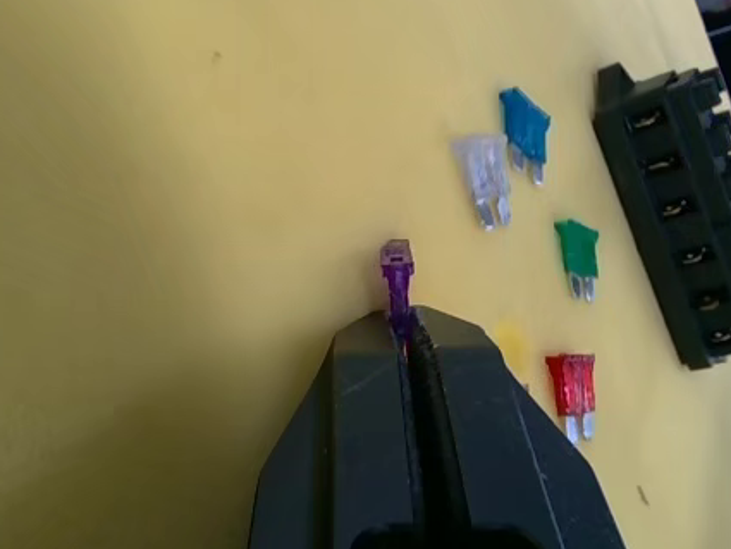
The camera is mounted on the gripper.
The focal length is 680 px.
Q1. At what distance from the camera does the yellow mat at column 42, row 197 appear, in inches? Number only.
A1. 2.6

Q2. The purple fuse at column 396, row 279 to the yellow mat at column 42, row 197, how far, in inches? Number only.
A2. 1.9

Q3. What's nearer the camera in this picture, the purple fuse at column 396, row 279 or the spot at column 501, row 234?
A3. purple fuse at column 396, row 279

Q4. How far back from the lens is the spot at column 155, row 37, in inches? Number only.
A4. 3.2

Q5. Which has the larger depth value, the spot at column 540, row 78 or the spot at column 635, row 197?
A5. spot at column 635, row 197

Q6. Distance between the spot at column 577, row 159 and the spot at column 540, row 78 please
(Unit: inches) Number only.
A6. 1.0

Q7. At what distance from the camera does the spot at column 24, row 23 appear, in inches? Number only.
A7. 2.7

Q8. What distance is the spot at column 336, row 52 from the camera at, in inches? Number only.
A8. 4.4

